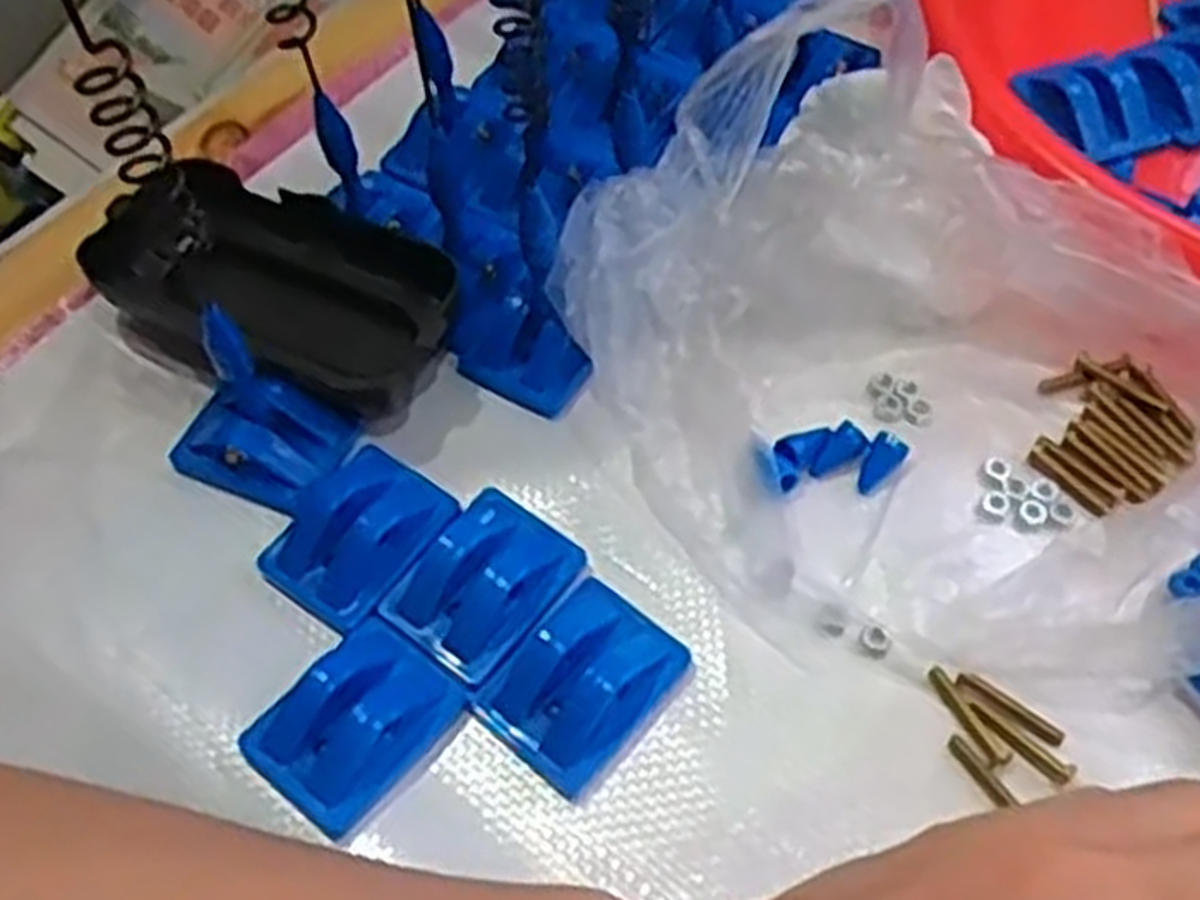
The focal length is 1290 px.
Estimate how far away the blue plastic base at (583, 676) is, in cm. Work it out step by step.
Opposite edges: (649, 618), (522, 759)
True size ≈ 4.5 cm
Size in pixels = √((649 − 522)² + (759 − 618)²) = 190 px
Distance = focal length × true size / size in pixels = 1290 × 4.5 / 190 = 30.6 cm
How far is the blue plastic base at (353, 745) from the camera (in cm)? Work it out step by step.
Opposite edges: (428, 657), (286, 801)
True size ≈ 4.6 cm
Size in pixels = √((428 − 286)² + (801 − 657)²) = 202 px
Distance = focal length × true size / size in pixels = 1290 × 4.6 / 202 = 29.4 cm
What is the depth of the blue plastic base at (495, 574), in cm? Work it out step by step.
Opposite edges: (543, 521), (434, 658)
True size ≈ 4.4 cm
Size in pixels = √((543 − 434)² + (658 − 521)²) = 175 px
Distance = focal length × true size / size in pixels = 1290 × 4.4 / 175 = 32.4 cm
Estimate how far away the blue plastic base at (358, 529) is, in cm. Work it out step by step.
Opposite edges: (409, 468), (293, 602)
True size ≈ 4.6 cm
Size in pixels = √((409 − 293)² + (602 − 468)²) = 177 px
Distance = focal length × true size / size in pixels = 1290 × 4.6 / 177 = 33.5 cm
